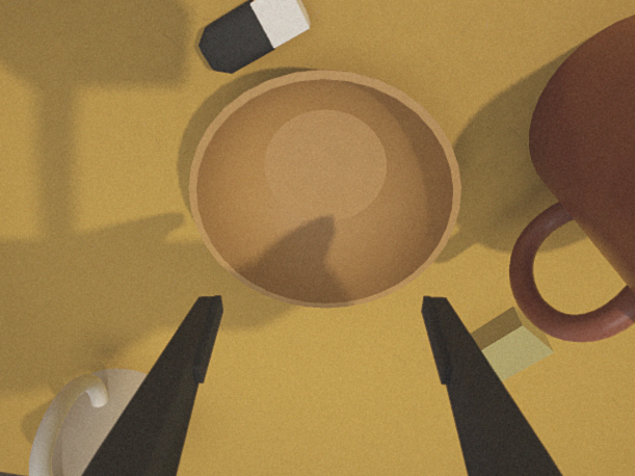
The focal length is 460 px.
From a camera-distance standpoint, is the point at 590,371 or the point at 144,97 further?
the point at 590,371

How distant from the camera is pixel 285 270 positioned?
221 mm

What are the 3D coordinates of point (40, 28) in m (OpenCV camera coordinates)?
(-0.113, -0.085, 0.187)

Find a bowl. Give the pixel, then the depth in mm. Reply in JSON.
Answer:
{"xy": [324, 188], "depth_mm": 220}

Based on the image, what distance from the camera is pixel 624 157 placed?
140 millimetres

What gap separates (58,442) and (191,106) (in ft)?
0.688

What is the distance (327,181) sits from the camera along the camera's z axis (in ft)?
0.714

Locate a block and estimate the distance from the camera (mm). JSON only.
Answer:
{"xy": [511, 343], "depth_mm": 259}

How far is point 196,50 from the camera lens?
0.623 ft

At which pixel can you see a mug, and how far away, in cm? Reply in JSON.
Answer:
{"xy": [78, 425], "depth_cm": 27.1}

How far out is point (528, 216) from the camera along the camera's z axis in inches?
9.06

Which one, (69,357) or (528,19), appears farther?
(69,357)

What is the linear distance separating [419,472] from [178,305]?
0.787ft

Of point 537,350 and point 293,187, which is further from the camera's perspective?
point 537,350

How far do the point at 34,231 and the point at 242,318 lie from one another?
0.399ft

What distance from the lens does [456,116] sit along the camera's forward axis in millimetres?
202

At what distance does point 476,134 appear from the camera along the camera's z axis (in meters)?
0.207

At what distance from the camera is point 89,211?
0.774 ft

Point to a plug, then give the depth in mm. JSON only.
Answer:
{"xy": [253, 30], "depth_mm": 169}

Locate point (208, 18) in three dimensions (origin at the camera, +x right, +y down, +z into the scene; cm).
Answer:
(-4.3, -8.8, 18.3)
